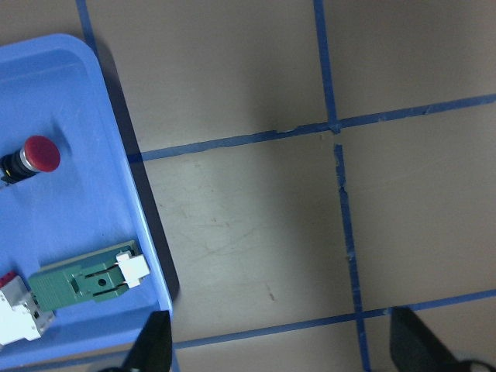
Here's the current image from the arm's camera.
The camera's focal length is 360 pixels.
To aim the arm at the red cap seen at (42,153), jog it 21.9 centimeters to the left and 6.9 centimeters up.
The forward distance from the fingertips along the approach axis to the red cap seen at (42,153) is 20.1 centimeters.
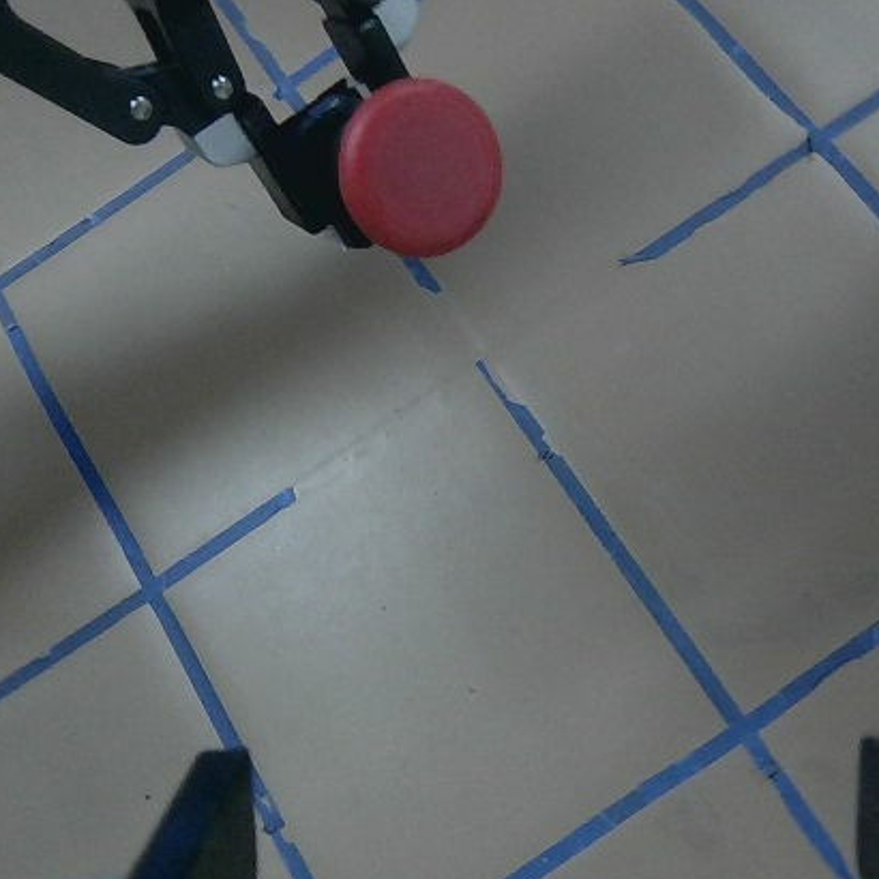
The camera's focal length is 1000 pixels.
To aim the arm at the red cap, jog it 2.5 centimeters to the left and 10.9 centimeters up.
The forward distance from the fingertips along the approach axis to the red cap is 8.2 centimeters.
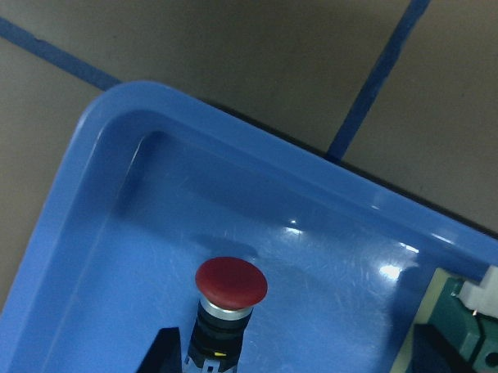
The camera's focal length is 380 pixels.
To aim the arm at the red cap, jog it 3.0 centimeters to the left and 1.1 centimeters up.
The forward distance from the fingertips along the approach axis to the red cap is 3.2 centimeters.
